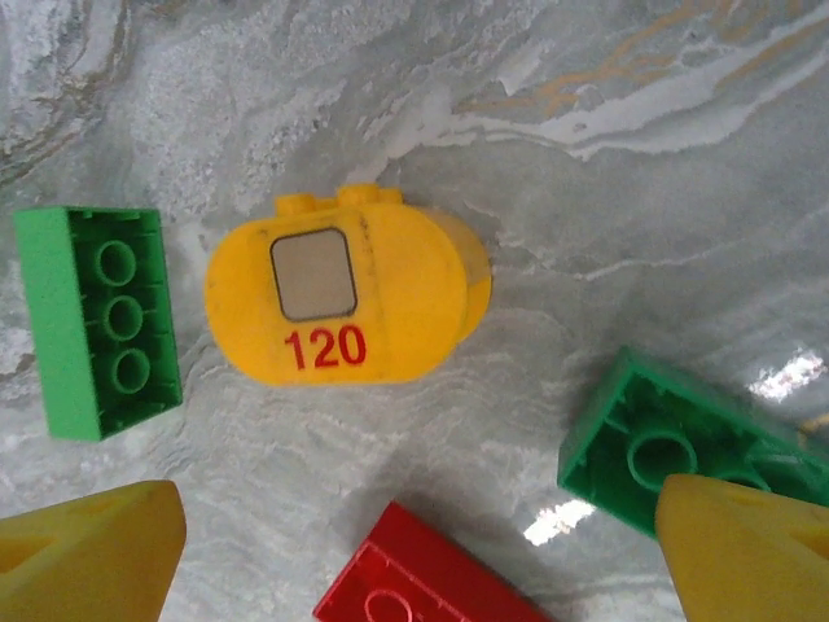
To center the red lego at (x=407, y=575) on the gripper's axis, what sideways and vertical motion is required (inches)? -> left: 0.1, down: 1.8
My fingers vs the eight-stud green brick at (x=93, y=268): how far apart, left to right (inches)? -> left: 3.6
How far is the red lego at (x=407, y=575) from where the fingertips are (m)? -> 0.050
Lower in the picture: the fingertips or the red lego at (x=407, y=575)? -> the red lego at (x=407, y=575)
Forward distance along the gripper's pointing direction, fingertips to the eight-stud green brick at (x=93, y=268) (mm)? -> 63
